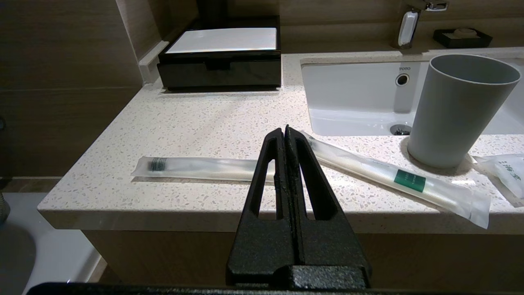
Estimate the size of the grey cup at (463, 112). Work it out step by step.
True span ≈ 12.3 cm
Opposite edges: (449, 167), (478, 56)
Span in pixels = sqrt((478 - 449)^2 + (167 - 56)^2) = 115 px
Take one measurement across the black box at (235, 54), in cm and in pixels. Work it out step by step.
True span ≈ 20.9 cm
Opposite edges: (159, 58), (280, 52)
Span in pixels = sqrt((280 - 159)^2 + (58 - 52)^2) = 121 px
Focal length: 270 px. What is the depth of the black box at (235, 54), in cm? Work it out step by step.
Distance from the camera = focal length * true span / span in pixels = 270 * 20.9 / 121 = 46.6 cm
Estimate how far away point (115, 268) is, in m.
0.410
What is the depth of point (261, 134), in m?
0.376
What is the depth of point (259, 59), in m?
0.453
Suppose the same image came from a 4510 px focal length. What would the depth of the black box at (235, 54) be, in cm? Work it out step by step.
Distance from the camera = focal length * true span / span in pixels = 4510 * 20.9 / 121 = 779.0 cm
